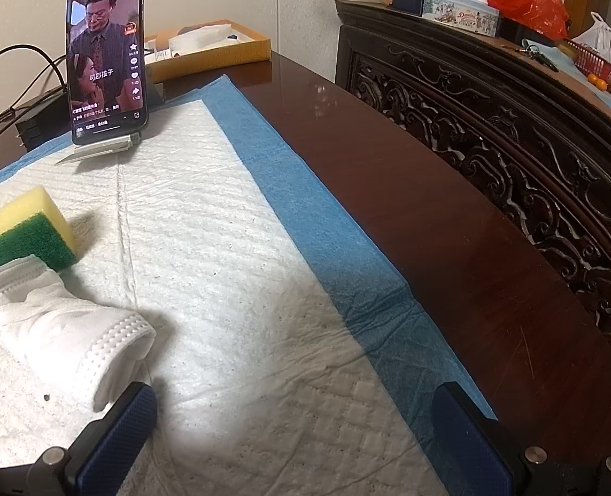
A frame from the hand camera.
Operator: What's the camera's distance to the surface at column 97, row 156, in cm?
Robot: ~22.5 cm.
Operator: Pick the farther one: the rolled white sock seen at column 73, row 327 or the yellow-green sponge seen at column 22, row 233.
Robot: The yellow-green sponge.
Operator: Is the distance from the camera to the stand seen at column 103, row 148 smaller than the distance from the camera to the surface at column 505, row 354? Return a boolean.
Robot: False
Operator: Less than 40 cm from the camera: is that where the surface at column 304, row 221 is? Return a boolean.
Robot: True
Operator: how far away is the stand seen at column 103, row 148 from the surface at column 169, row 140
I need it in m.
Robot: ~0.053 m.
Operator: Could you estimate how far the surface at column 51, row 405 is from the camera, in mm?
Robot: ~95 mm.
